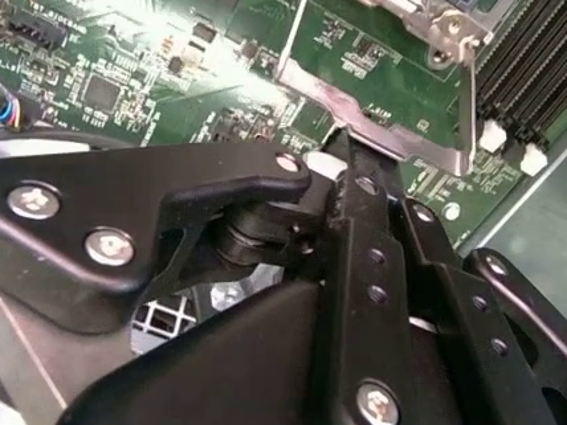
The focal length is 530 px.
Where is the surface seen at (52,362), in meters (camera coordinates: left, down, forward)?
(0.027, 0.018, 0.065)

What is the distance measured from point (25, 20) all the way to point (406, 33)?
0.430 feet

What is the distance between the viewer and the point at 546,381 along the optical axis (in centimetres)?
9.9

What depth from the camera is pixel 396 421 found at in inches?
2.47

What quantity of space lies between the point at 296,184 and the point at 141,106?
0.355 feet

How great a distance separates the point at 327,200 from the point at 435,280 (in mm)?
32

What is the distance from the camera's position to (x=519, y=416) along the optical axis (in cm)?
7.1

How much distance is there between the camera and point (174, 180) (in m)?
0.091

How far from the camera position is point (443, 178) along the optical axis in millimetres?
213

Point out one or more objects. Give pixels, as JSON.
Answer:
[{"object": "cpu cover", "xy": [367, 123]}]

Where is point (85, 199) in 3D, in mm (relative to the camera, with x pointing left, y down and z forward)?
(28, -2, 77)

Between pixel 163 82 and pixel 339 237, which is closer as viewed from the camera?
pixel 339 237

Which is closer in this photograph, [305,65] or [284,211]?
[284,211]

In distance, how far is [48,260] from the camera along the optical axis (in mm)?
66

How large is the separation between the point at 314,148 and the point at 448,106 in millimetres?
54

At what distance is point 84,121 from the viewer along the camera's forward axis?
8.00 inches

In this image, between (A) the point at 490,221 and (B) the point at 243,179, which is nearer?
(B) the point at 243,179

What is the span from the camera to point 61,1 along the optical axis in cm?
17.8
